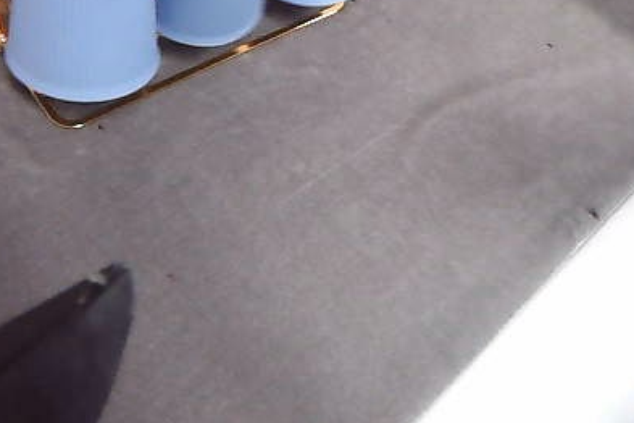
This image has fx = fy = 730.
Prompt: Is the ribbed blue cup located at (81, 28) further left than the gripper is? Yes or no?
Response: Yes

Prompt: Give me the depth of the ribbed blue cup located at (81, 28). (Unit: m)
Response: I'd say 0.38 m.

